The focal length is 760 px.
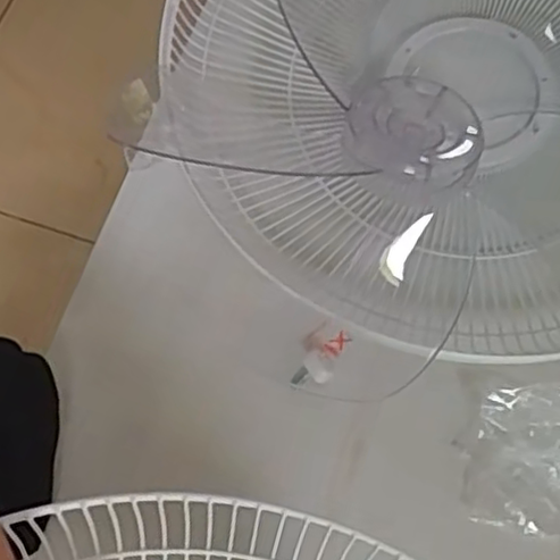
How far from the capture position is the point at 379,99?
50.6 centimetres

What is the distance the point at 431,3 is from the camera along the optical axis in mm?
606

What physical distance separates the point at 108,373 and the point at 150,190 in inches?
5.57

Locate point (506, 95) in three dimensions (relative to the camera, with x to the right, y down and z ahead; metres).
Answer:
(0.176, -0.143, 0.580)

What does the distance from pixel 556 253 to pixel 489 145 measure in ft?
0.317

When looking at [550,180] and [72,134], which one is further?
[72,134]

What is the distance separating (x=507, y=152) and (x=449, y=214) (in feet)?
0.218

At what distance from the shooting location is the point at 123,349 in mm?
568

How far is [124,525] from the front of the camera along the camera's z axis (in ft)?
1.123

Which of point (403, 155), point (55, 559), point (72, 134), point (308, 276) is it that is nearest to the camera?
point (55, 559)

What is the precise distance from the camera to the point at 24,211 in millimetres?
1600

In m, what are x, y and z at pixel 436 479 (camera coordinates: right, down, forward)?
(0.106, 0.135, 0.504)

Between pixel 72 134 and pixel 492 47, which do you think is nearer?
pixel 492 47

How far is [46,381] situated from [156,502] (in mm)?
214

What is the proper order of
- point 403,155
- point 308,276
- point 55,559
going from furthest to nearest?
point 308,276 → point 403,155 → point 55,559

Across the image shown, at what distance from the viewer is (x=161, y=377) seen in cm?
56.6

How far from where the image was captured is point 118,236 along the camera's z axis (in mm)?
550

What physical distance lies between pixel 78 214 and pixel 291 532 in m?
1.369

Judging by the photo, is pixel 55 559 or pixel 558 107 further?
pixel 558 107

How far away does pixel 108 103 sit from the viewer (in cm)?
161.7

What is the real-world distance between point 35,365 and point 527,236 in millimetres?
360

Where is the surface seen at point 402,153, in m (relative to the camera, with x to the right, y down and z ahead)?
(0.076, -0.078, 0.465)

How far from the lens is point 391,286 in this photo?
538mm
